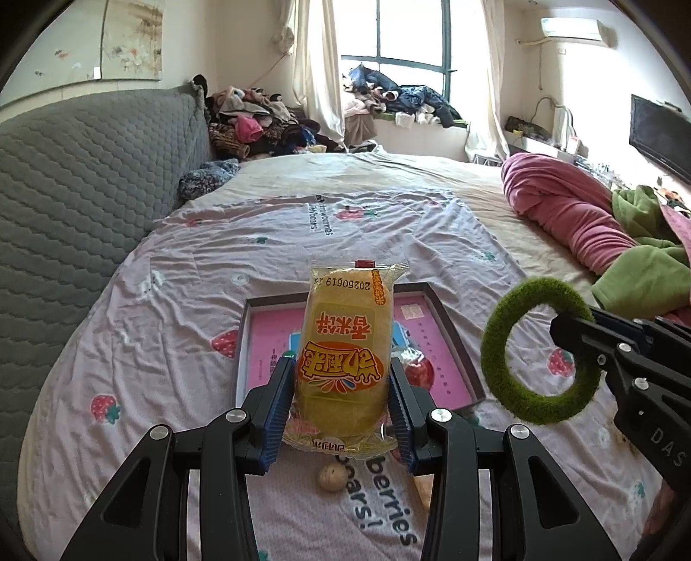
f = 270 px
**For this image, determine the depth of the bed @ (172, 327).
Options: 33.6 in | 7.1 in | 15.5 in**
15.5 in

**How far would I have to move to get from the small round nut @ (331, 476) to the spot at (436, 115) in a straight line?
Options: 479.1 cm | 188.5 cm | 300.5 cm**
300.5 cm

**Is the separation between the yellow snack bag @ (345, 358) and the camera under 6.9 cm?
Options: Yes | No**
No

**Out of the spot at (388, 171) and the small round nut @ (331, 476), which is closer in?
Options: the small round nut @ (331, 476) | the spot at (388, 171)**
the small round nut @ (331, 476)

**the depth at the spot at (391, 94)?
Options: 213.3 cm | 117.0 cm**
213.3 cm

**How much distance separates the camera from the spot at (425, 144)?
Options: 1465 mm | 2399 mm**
2399 mm

